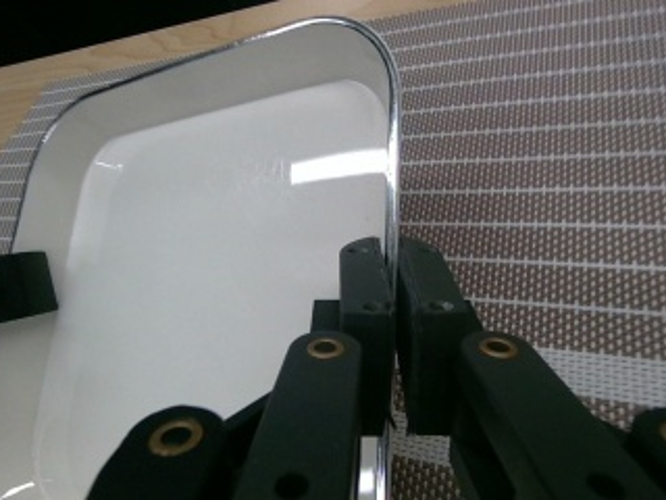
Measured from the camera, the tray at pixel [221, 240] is six inches away.
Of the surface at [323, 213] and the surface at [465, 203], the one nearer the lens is the surface at [323, 213].
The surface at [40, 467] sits six inches from the camera.
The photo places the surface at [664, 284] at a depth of five inches.
